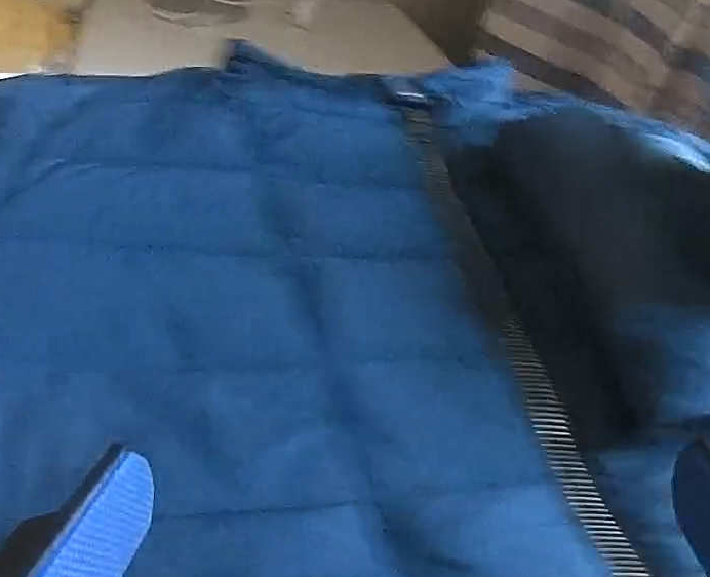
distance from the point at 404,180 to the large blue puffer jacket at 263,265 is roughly 9.3 cm
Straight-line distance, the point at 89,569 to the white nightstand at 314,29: 89.3 cm.
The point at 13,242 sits 20.9 cm from the camera.
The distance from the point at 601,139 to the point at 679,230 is 6.1 cm.
